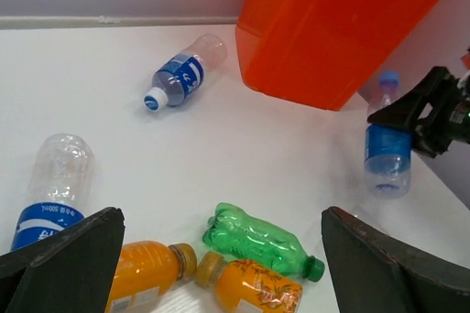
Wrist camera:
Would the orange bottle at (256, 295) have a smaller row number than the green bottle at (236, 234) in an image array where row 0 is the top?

no

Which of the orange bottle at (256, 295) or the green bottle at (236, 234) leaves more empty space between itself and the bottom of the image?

the green bottle

